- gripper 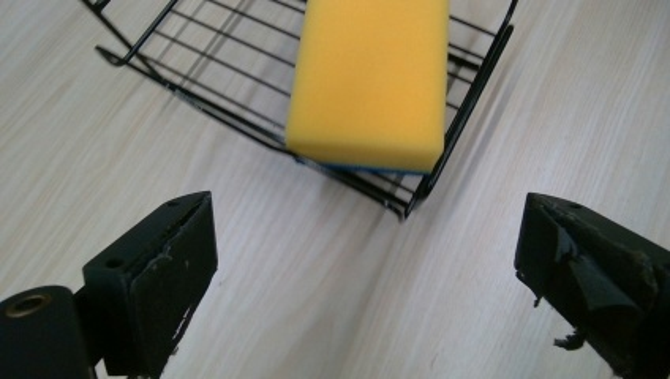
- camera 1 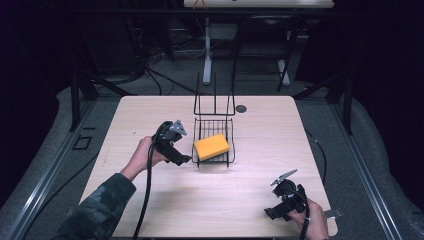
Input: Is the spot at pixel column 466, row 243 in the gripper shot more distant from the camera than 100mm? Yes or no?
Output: Yes
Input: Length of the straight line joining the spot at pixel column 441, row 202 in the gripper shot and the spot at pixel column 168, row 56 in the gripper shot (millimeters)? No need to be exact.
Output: The real-world distance between the spot at pixel column 441, row 202 in the gripper shot and the spot at pixel column 168, row 56 in the gripper shot is approximately 219mm.
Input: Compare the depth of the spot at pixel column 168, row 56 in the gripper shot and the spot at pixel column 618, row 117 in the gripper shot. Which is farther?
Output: Looking at the spot at pixel column 168, row 56 in the gripper shot and the spot at pixel column 618, row 117 in the gripper shot, the one further back is the spot at pixel column 168, row 56 in the gripper shot.
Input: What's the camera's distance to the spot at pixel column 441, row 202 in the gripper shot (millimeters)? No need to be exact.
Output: Measured from the camera, the spot at pixel column 441, row 202 in the gripper shot is 205mm away.
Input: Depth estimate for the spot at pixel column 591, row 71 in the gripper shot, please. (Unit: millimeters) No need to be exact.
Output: From the lens, the spot at pixel column 591, row 71 in the gripper shot is about 221mm away.
